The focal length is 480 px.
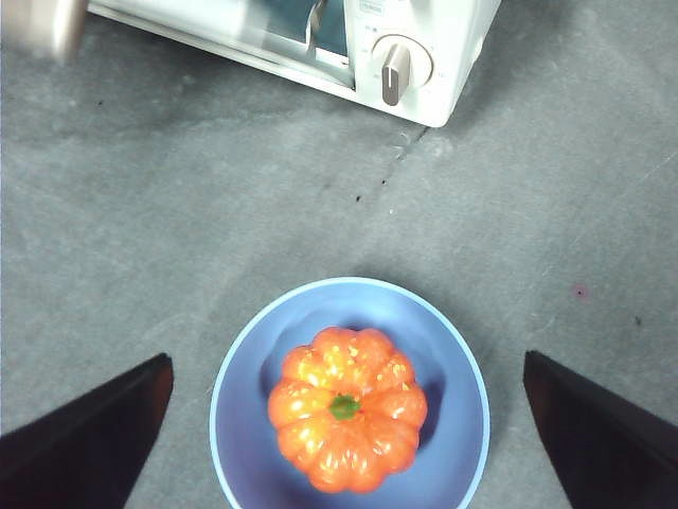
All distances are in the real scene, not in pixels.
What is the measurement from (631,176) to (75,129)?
1.322 ft

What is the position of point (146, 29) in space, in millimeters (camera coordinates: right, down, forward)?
(-155, -173, 370)

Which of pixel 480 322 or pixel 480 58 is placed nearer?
pixel 480 322

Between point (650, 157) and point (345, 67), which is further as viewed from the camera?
point (650, 157)

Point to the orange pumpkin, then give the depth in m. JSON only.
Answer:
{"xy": [348, 407], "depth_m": 0.228}

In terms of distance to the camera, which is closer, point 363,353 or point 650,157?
point 363,353

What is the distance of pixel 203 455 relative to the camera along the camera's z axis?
28.0 cm

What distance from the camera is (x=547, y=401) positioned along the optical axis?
0.356ft

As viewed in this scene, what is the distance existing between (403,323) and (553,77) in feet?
0.738

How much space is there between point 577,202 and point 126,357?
311 mm

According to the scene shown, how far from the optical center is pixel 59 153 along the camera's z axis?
1.169 feet

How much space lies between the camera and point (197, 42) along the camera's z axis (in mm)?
357

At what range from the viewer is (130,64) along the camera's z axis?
0.383 meters

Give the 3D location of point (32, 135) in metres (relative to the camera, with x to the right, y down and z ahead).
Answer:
(-0.239, -0.090, 0.363)

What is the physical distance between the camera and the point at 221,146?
0.352 m

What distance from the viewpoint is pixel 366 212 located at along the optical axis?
32.8cm

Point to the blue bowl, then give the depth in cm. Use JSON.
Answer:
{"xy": [243, 425], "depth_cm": 25.6}

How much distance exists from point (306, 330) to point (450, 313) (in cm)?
9.2

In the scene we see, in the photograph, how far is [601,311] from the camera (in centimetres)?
29.8
